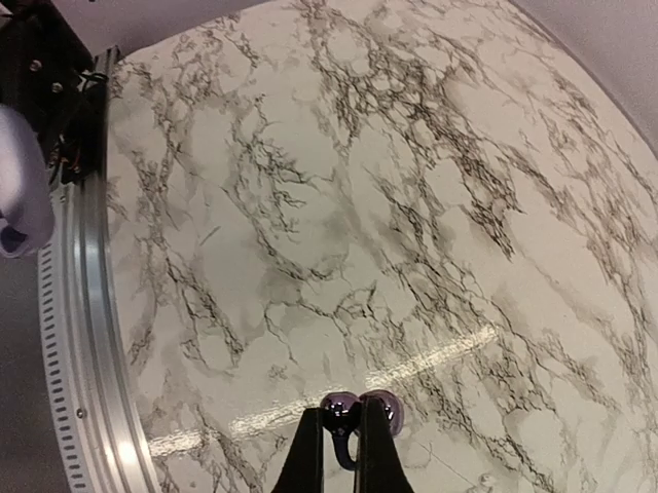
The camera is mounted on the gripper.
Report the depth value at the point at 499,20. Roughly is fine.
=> 45 cm.
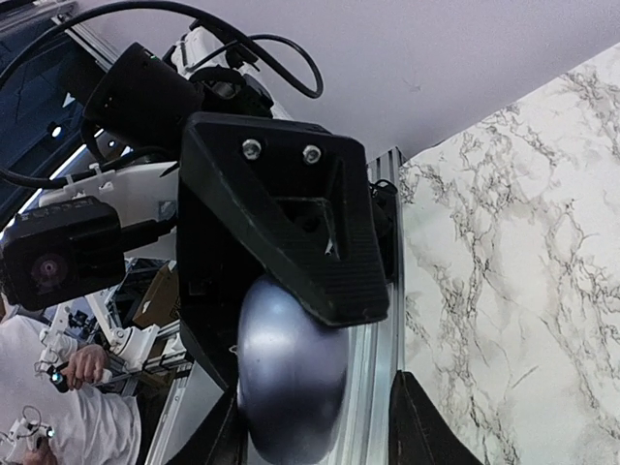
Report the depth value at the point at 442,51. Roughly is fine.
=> 48 cm.
